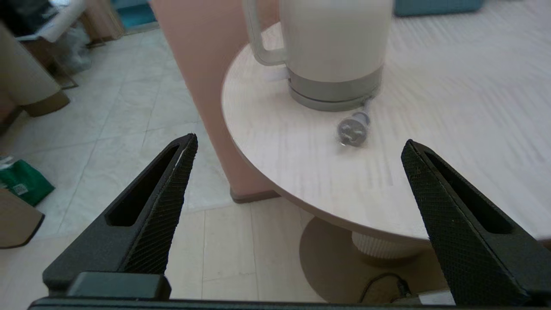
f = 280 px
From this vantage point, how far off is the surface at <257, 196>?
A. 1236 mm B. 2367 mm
A
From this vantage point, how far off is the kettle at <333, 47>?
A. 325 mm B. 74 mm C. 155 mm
A
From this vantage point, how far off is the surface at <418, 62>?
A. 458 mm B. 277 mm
A
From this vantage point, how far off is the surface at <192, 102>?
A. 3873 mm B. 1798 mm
B
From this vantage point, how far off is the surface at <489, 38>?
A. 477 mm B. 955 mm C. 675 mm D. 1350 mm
A
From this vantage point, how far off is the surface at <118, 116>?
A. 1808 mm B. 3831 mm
A
